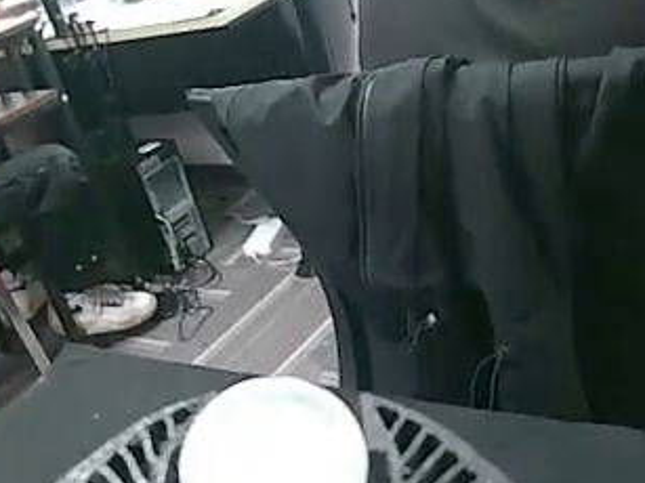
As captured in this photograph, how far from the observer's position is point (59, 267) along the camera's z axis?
1867 millimetres

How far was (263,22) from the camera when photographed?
1.950 m

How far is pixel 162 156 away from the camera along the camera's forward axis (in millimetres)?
1987

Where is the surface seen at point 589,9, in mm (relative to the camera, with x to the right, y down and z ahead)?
(180, -156, 643)

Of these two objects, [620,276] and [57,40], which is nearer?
[620,276]

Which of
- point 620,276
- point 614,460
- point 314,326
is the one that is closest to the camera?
point 614,460

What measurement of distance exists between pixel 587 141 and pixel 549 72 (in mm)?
50

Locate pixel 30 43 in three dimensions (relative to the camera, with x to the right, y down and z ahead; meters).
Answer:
(-0.611, -0.415, 2.005)

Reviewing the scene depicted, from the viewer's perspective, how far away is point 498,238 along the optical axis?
63.1 centimetres

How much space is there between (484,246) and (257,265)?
1.378 m

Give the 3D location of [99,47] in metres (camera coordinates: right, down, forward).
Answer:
(-0.458, -0.400, 1.970)

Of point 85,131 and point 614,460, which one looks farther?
point 85,131

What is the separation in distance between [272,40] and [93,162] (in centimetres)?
44.2

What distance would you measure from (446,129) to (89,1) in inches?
66.70

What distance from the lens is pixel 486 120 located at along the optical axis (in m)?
0.599

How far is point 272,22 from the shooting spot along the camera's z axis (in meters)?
1.945

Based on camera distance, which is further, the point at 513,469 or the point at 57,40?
the point at 57,40

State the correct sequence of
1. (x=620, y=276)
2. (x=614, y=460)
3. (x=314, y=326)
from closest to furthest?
(x=614, y=460) → (x=620, y=276) → (x=314, y=326)

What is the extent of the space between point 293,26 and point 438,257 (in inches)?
53.39

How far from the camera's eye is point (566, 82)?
0.589 metres

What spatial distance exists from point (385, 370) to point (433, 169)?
0.189 meters

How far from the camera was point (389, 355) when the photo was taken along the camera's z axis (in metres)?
0.732

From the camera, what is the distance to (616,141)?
1.975 ft
